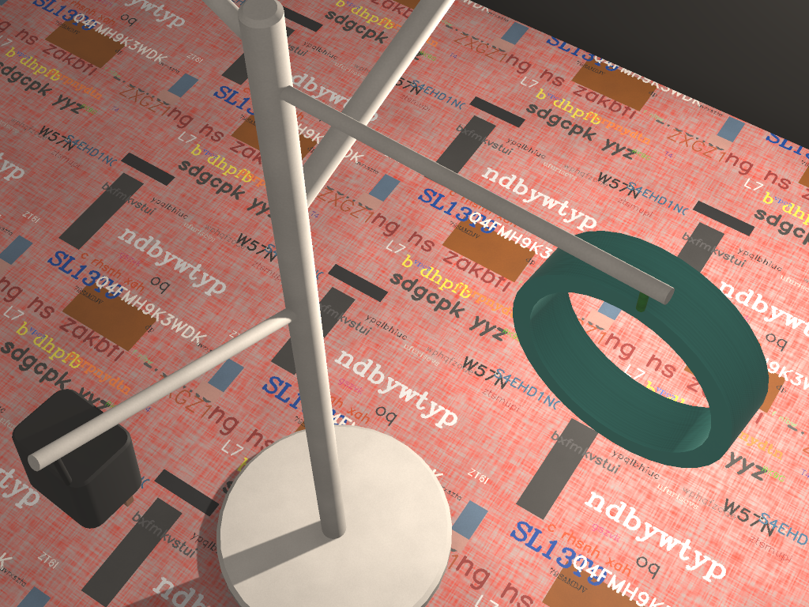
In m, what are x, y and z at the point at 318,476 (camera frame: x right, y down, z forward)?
(-0.050, 0.101, 0.712)

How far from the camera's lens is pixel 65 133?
100.0 centimetres

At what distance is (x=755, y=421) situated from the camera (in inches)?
33.38

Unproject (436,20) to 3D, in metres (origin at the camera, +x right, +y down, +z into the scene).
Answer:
(0.014, -0.120, 0.518)

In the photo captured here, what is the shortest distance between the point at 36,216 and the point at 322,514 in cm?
36.4

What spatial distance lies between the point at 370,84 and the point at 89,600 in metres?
0.431

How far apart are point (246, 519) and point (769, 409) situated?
0.369m

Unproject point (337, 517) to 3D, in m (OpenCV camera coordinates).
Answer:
(-0.042, 0.133, 0.762)

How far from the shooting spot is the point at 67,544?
802 millimetres

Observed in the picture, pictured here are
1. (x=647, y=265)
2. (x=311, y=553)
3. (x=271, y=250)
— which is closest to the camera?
(x=647, y=265)

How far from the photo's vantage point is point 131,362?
87.9cm

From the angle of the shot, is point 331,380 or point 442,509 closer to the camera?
point 442,509

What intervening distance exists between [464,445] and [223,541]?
176 mm

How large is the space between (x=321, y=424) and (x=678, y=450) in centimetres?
25.9

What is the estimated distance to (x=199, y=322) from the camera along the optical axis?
2.944 ft

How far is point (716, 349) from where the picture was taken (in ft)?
1.299

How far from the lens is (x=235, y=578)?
2.538 ft

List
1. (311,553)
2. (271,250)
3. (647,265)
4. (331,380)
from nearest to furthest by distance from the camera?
(647,265) < (311,553) < (331,380) < (271,250)

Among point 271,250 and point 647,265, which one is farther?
point 271,250

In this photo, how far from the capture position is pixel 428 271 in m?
0.921

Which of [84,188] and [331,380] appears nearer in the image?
[331,380]

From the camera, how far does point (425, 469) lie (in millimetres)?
815
